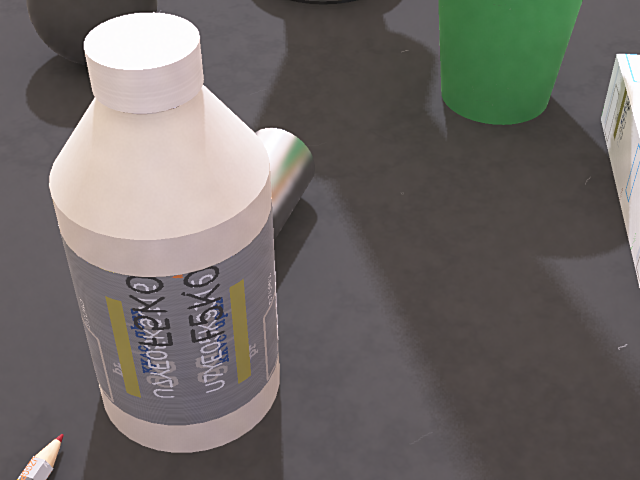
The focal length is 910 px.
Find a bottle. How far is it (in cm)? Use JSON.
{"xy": [169, 241], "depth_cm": 24.4}
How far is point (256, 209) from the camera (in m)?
0.259
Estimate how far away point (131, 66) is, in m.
0.229
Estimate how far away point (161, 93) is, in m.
0.234
